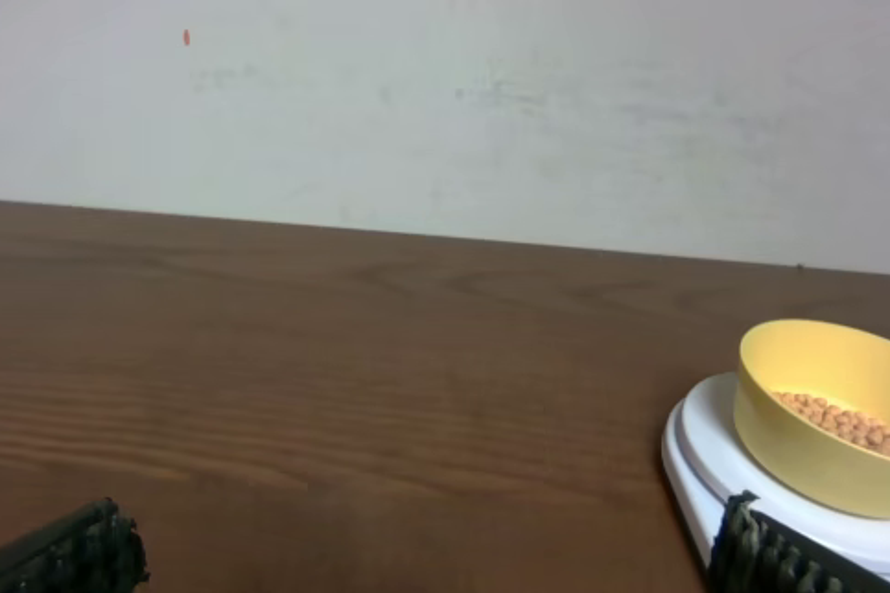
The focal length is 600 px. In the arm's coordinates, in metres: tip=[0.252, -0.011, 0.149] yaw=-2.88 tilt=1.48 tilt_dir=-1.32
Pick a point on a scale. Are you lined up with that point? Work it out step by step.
Scale: pixel (721, 483)
Spot straight below the gripper: below the image
Error right in the image ~ 0.157 m
Error up in the image ~ 0.150 m
Image right, in the arm's axes = (cos(yaw), sin(yaw)) = (cos(-2.88), sin(-2.88)) = (-0.966, -0.259)
Image up, in the arm's axes = (-sin(yaw), cos(yaw)) = (0.259, -0.966)
Move = error right * image right + error up * image up = 0.157 * (-0.966, -0.259) + 0.150 * (0.259, -0.966) = (-0.113, -0.186) m
Target = tip + move = (0.252, -0.011) + (-0.113, -0.186) = (0.139, -0.197) m
Length of the move = sqrt((-0.113)**2 + (-0.186)**2) = 0.218 m
Lined up (within 0.02 m)? 0.218 >= 0.02, so no
